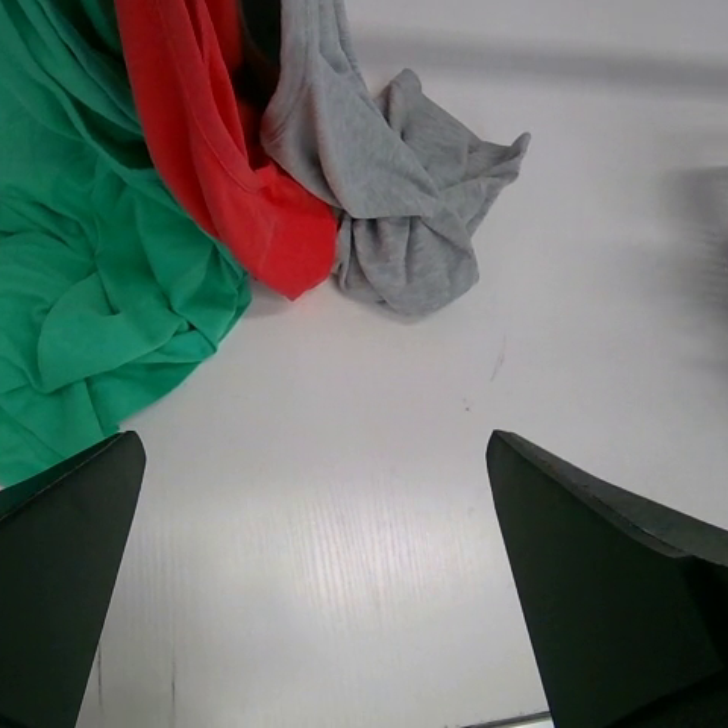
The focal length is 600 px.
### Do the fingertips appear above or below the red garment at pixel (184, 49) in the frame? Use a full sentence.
The fingertips appear below the red garment at pixel (184, 49) in the frame.

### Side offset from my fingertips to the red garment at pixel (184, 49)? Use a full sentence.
The side-to-side move that centers the gripper on the red garment at pixel (184, 49) is 4.6cm left.

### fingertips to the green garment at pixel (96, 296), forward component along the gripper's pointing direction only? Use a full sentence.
Ignoring sideways offset, the green garment at pixel (96, 296) is ahead of the fingertips along the gripper's axis by 18.4cm.

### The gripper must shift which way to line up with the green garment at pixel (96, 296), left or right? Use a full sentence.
The green garment at pixel (96, 296) is positioned to the gripper's left.

